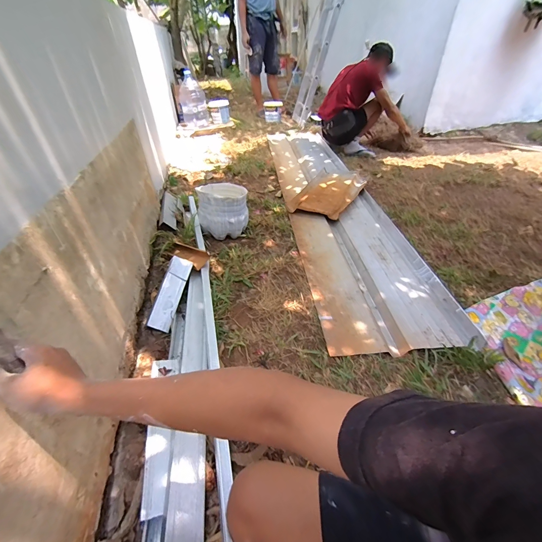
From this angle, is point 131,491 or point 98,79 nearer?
point 131,491

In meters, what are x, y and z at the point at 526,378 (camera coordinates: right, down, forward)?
(0.720, 0.303, 0.813)

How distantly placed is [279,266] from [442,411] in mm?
1055

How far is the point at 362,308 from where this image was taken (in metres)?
1.024

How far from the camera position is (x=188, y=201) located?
66.90 inches

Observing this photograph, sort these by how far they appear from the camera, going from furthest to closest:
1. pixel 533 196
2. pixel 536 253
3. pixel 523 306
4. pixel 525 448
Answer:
pixel 533 196, pixel 536 253, pixel 523 306, pixel 525 448

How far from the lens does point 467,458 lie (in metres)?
0.164

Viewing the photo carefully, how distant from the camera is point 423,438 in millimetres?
190

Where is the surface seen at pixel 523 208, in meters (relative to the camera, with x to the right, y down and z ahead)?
(1.404, -0.348, 1.603)

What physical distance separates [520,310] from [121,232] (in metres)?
1.360

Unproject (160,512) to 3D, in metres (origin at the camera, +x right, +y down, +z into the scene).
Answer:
(-0.213, 0.467, 0.559)

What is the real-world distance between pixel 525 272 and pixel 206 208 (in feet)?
4.539

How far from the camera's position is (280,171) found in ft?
6.783

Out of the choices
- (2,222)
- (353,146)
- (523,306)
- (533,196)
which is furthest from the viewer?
(353,146)

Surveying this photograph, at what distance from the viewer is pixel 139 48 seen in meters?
2.226

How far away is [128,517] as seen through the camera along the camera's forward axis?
0.575 metres

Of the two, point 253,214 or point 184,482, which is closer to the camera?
point 184,482

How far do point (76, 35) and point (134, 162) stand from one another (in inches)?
16.55

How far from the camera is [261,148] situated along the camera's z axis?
2440 millimetres

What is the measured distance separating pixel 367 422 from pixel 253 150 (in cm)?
248.8

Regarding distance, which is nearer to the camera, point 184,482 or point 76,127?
point 184,482

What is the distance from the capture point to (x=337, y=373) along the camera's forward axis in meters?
0.838

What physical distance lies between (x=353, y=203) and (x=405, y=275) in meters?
0.612
